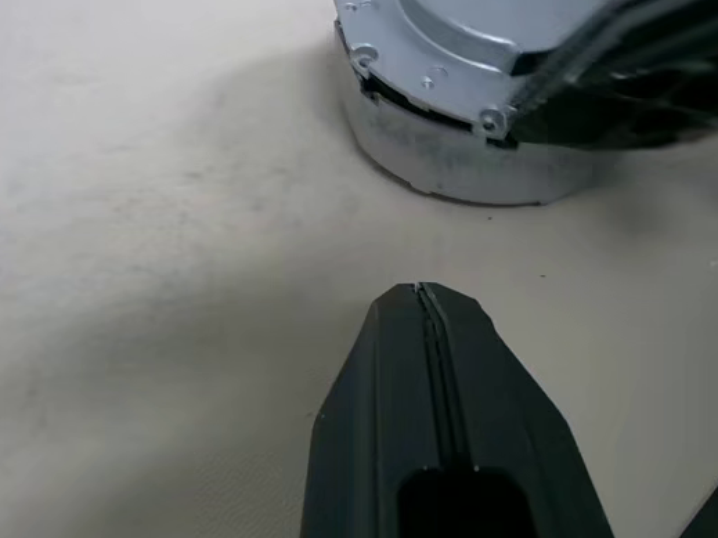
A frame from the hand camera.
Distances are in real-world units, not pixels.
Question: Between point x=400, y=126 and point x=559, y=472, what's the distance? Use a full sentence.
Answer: Going straight from point x=400, y=126 to point x=559, y=472 covers 3.6in.

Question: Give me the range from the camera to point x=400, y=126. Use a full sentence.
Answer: The camera sees point x=400, y=126 at a depth of 5.1in.

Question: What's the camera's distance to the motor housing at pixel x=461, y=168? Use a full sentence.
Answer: Relative to the camera, the motor housing at pixel x=461, y=168 sits at a depth of 5.2in.

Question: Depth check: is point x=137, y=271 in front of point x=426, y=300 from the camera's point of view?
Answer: no

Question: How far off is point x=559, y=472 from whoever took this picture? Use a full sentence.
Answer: Seen from the camera, point x=559, y=472 lies at a depth of 2.3in.

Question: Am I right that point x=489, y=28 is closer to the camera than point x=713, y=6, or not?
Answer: no

